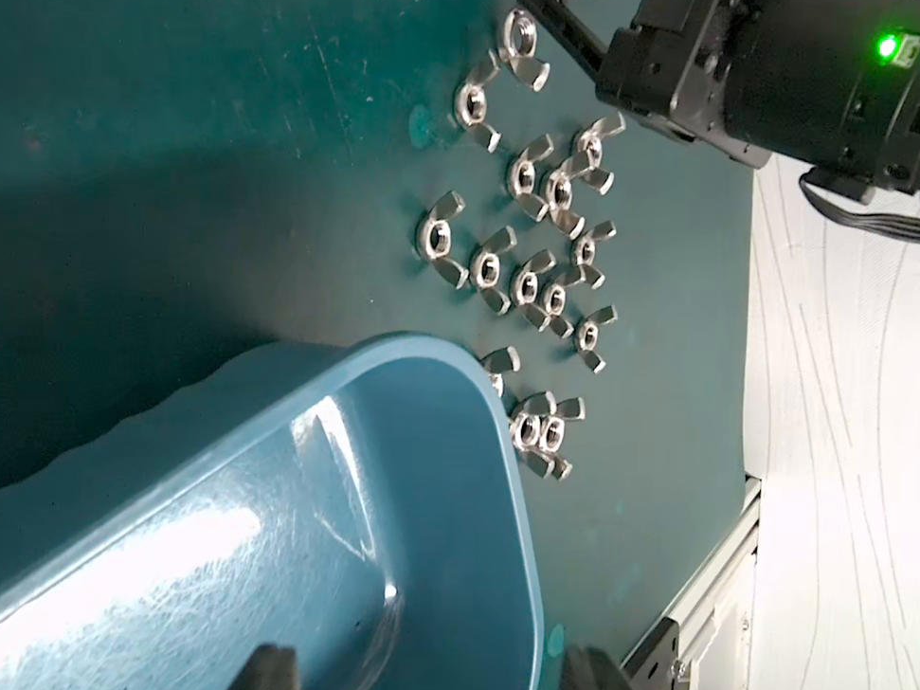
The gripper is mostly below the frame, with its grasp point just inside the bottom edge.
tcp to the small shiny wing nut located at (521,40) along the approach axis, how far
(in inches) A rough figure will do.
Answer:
9 inches
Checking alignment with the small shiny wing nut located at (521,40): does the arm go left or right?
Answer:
Right
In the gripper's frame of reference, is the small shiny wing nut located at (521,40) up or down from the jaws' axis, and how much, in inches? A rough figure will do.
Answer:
Up: 3 inches
